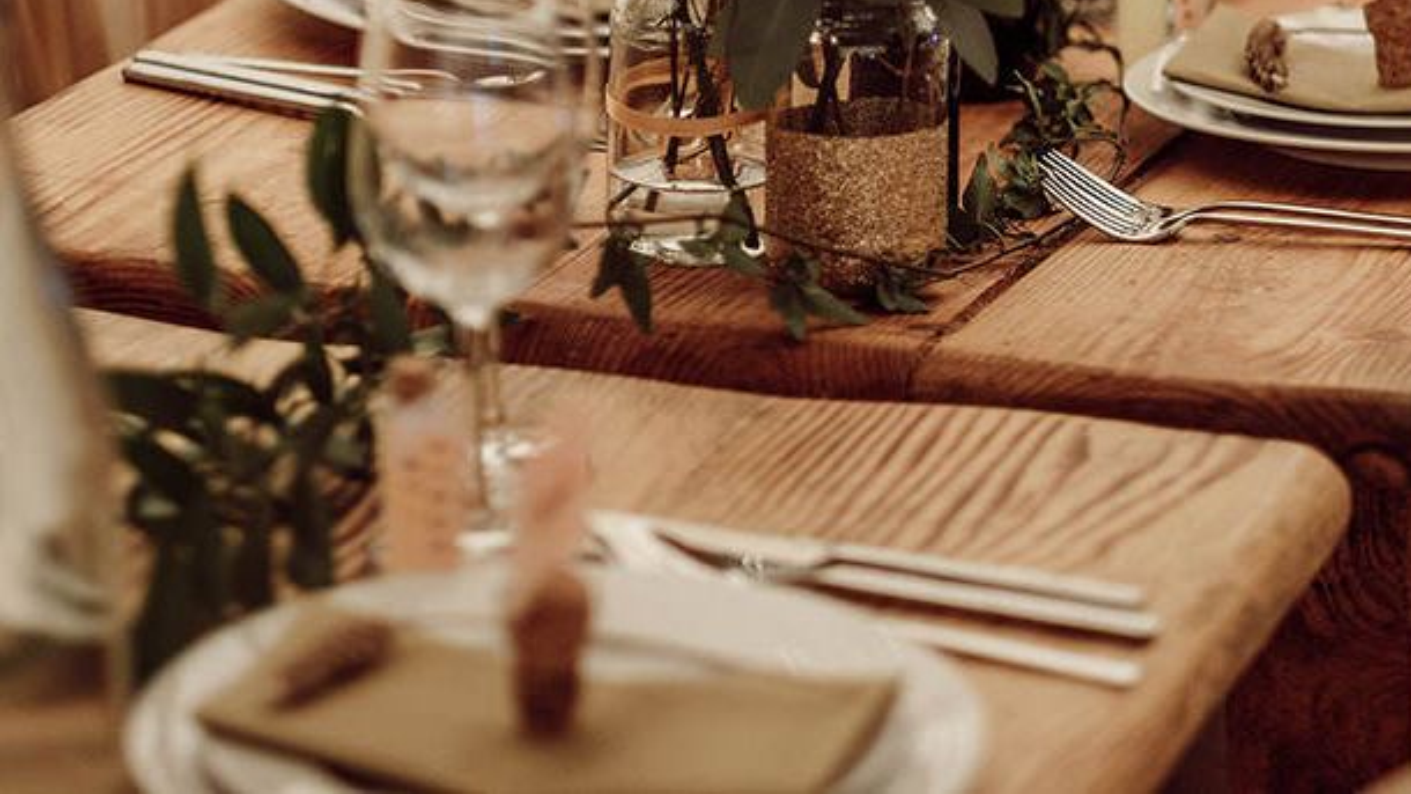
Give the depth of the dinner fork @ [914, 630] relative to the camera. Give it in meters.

~1.51 m.

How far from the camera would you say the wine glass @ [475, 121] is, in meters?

~1.52 m.

